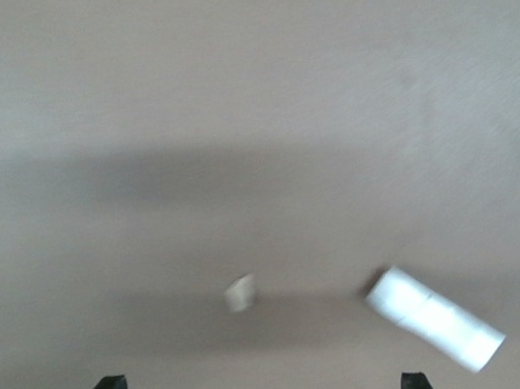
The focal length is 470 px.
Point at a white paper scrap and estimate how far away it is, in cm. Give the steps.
Location: (435, 319)
Edge pixels: (374, 282), (493, 356)
Size in the image = sqrt((493 - 374)^2 + (356 - 282)^2) = 140 px
Actual size ≈ 7.0 cm
Depth = focal length * actual size / size in the image = 470 * 7.0 / 140 = 23.5 cm
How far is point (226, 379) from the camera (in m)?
0.263
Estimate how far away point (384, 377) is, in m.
0.260
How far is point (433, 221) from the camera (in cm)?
24.7
